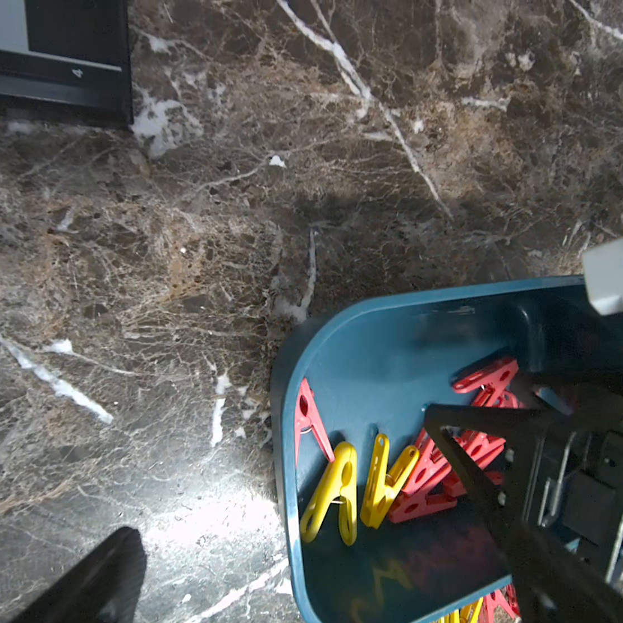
Camera distance of the yellow clothespin located at <337, 485>, in cm?
=> Roughly 22.8 cm.
Is the red clothespin located at <306, 415> still farther away than 30 cm along the line the tool tip is pointing? Answer yes or no.
=> No.
Could you work out how far sideways the hand has to go to line up with the yellow clothespin located at <337, 485>, in cm?
=> Right: 0.9 cm.
Where along the depth axis is the shallow teal plastic storage box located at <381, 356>, counting from the camera, in cm?
=> Roughly 24.9 cm.
is the shallow teal plastic storage box more right than the gripper fingers
Answer yes or no.
=> Yes.
